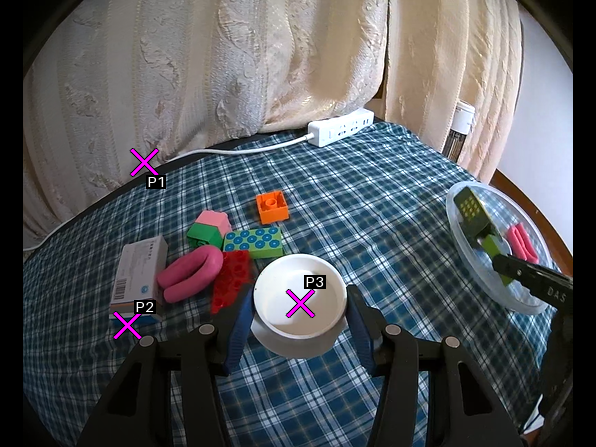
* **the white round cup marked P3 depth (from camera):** 4.4in.
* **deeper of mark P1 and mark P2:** Mark P1.
